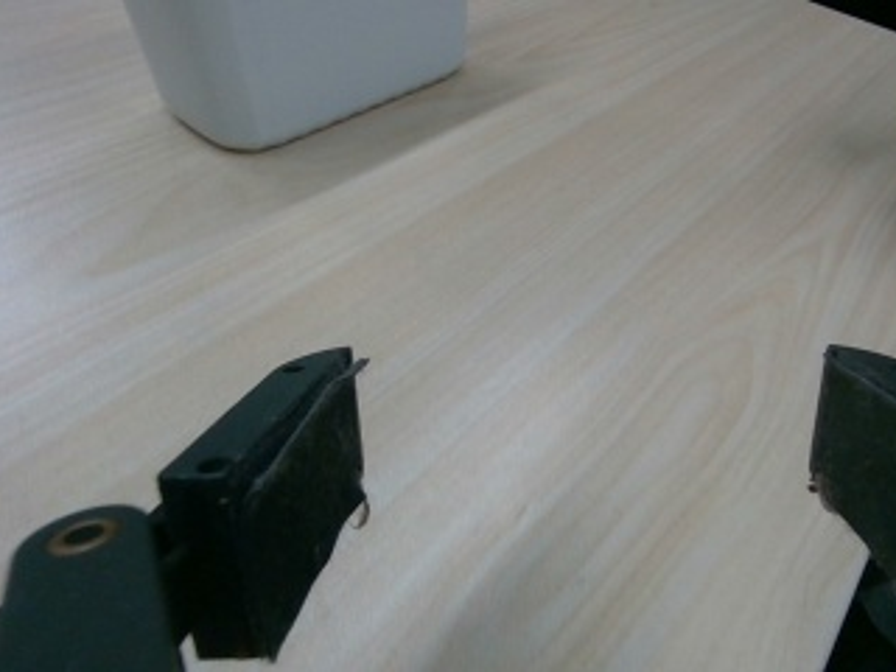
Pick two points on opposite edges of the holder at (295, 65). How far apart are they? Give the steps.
Actual size ≈ 13.2 cm
Edge pixels: (152, 75), (449, 75)
Size in the image = 449 - 152 = 297 px
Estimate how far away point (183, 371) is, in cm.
18.0
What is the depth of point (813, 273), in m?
0.25
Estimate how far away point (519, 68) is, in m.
0.34
